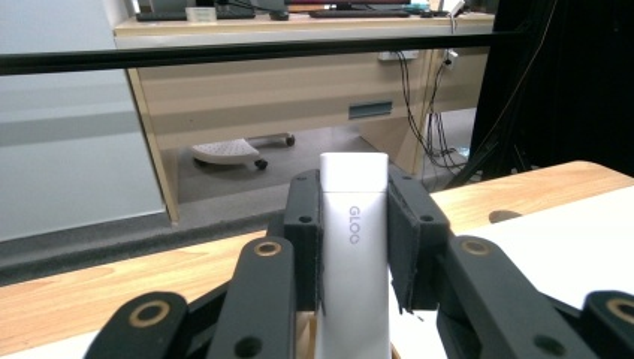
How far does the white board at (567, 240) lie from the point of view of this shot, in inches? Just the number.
12.4
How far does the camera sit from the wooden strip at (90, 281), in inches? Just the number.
11.6
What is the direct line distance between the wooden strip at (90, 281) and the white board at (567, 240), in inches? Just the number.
17.8
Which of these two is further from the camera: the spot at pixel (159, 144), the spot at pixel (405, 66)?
spot at pixel (405, 66)
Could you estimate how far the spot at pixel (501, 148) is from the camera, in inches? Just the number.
52.0
